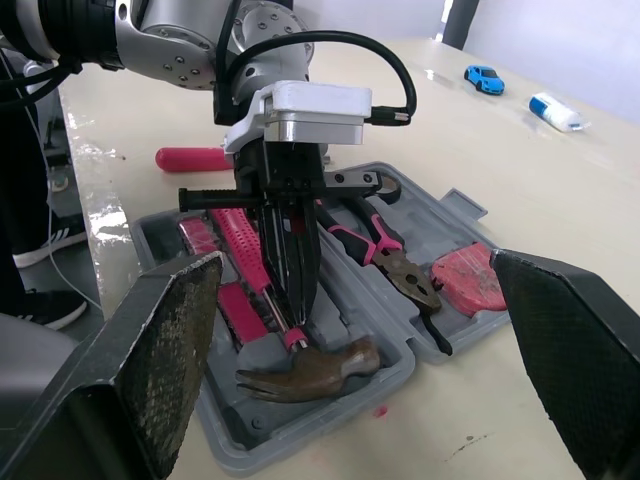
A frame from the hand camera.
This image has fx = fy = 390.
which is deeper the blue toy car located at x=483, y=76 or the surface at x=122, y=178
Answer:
The blue toy car located at x=483, y=76
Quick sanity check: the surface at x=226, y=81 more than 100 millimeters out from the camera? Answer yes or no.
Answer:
Yes
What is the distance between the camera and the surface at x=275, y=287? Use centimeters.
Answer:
23.4 centimeters
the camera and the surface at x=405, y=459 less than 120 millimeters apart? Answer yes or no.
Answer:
No
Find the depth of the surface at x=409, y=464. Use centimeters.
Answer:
19.1 centimeters
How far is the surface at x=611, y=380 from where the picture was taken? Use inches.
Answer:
2.4 inches
